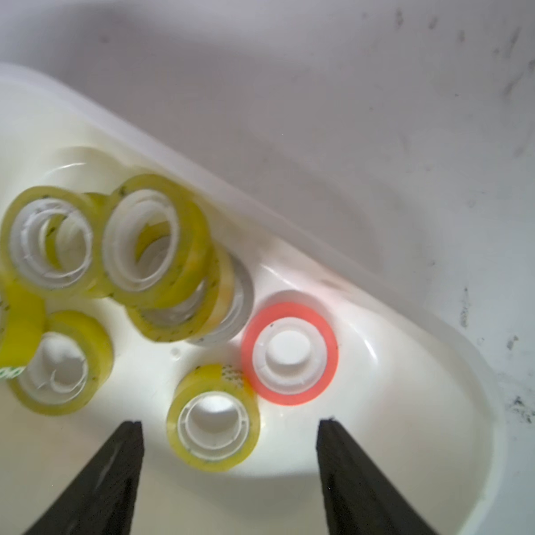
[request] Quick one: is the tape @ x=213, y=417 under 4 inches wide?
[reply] yes
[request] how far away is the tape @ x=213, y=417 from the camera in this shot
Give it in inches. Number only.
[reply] 6.7
